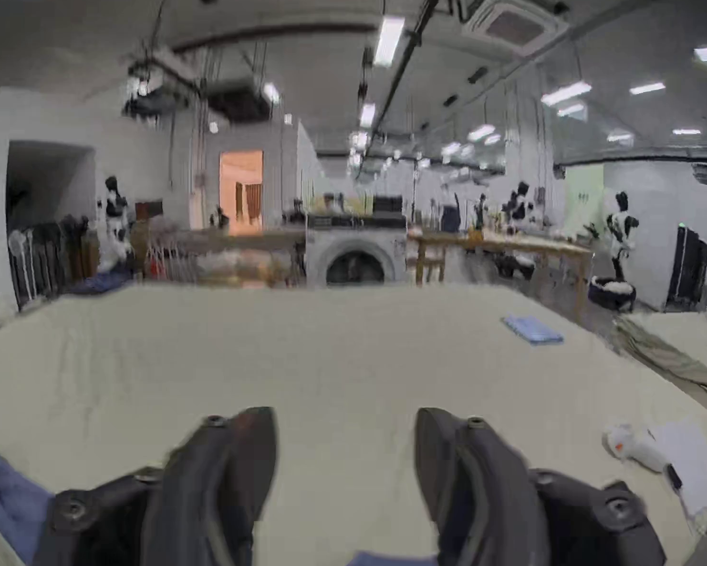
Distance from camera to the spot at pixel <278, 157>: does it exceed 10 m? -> no
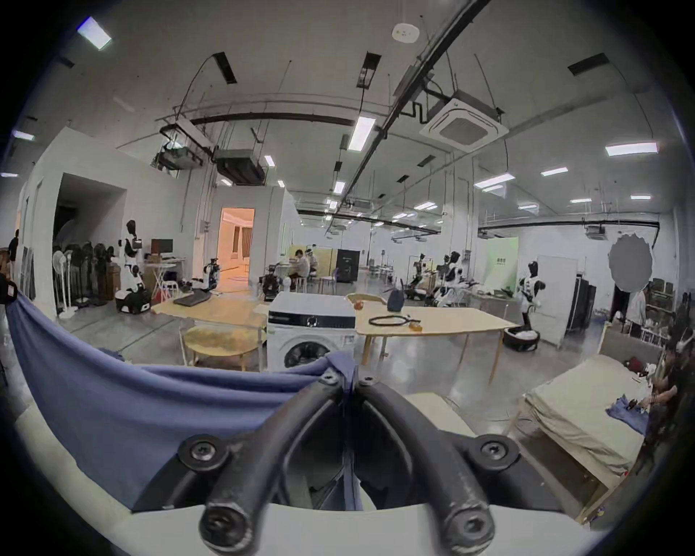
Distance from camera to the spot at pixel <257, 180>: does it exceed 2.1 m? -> yes
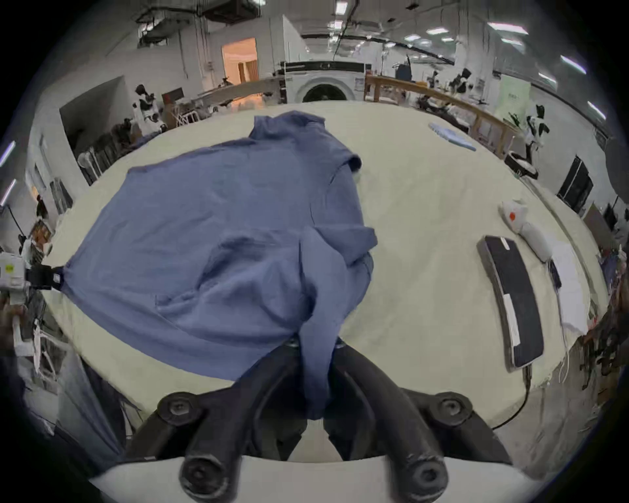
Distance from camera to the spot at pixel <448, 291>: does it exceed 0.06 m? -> yes
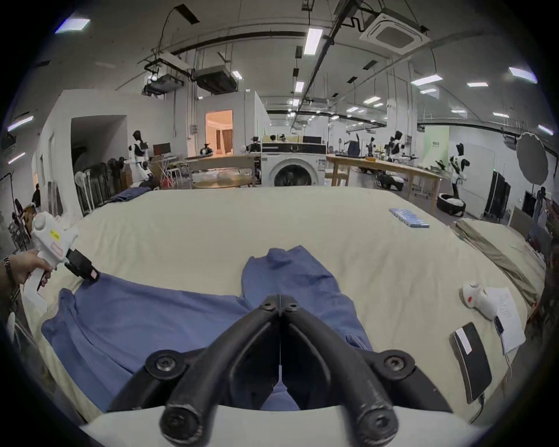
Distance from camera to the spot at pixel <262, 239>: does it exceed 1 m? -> no
